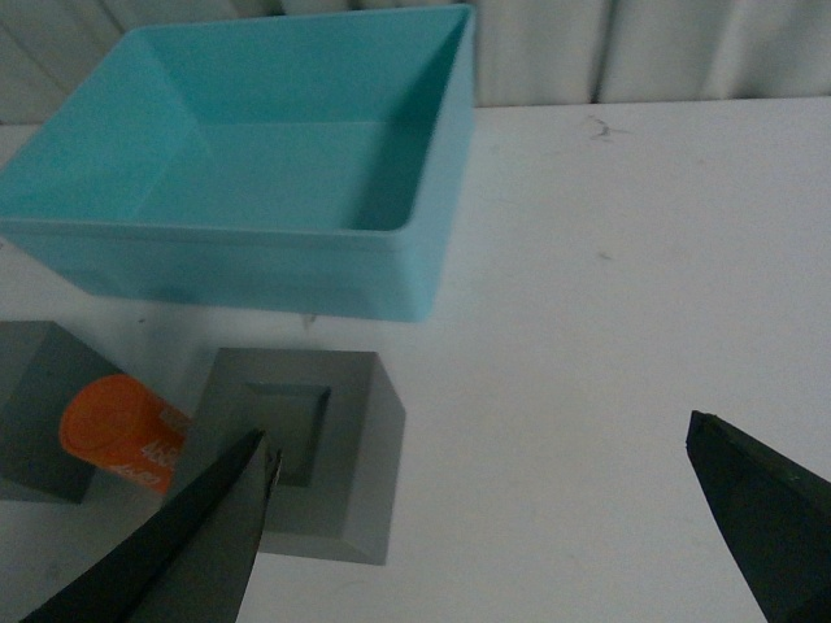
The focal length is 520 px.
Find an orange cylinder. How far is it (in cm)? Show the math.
Location: (120, 427)
Opposite edges: (107, 470), (143, 385)
Span in pixels = √((143 - 107)² + (470 - 385)²) = 92 px
Real span ≈ 4.7 cm
Depth = focal length · real span / span in pixels = 520 · 4.7 / 92 = 26.6 cm
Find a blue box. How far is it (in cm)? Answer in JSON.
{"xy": [269, 162], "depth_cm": 48.6}
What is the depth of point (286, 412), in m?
0.264
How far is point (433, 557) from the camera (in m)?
0.283
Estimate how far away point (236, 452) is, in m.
0.090
